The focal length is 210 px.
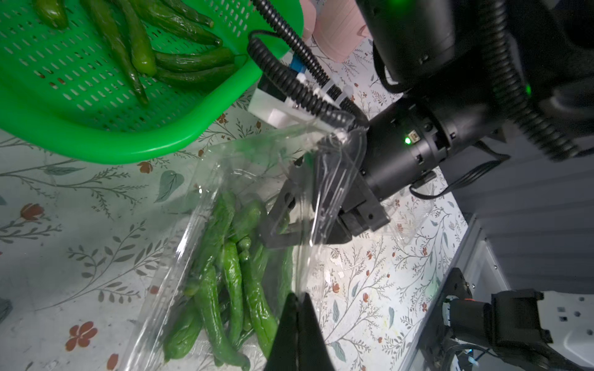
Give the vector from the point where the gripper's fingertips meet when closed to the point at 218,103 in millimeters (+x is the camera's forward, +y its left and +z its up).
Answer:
(56, 57, 106)

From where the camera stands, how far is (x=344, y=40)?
36.6cm

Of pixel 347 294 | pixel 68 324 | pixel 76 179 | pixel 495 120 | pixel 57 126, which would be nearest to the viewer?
pixel 57 126

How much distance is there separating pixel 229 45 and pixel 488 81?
269 millimetres

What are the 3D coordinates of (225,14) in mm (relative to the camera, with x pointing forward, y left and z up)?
(255, 87, 196)

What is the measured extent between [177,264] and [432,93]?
9.45 inches

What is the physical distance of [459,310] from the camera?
360mm

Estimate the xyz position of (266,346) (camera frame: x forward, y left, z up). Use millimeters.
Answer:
(154, 22, -112)

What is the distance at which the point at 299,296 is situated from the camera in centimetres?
8.8

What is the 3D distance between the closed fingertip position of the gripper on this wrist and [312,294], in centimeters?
18.2

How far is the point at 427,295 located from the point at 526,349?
12.3 cm

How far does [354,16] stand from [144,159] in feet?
1.204

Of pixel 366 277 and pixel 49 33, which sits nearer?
pixel 49 33

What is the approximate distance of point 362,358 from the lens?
0.892ft

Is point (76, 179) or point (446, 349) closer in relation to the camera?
point (76, 179)

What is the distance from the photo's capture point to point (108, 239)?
0.173m

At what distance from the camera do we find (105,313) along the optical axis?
162 mm

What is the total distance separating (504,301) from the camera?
0.318 meters

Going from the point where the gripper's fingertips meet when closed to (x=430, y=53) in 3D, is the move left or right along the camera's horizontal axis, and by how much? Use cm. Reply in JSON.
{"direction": "right", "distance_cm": 7.3}

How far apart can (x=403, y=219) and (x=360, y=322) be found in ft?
0.635

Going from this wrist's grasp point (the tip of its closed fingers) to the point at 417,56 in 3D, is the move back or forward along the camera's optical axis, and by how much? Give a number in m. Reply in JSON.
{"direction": "forward", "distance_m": 0.021}

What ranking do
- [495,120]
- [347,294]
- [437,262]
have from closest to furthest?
[495,120]
[347,294]
[437,262]

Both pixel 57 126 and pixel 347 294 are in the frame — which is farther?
pixel 347 294

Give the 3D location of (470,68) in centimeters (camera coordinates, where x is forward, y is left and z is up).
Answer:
(11.8, -9.9, 6.2)

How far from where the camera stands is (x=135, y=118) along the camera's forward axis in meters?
0.202

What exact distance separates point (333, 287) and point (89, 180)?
27.9 cm

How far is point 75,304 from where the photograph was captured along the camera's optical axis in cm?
15.5
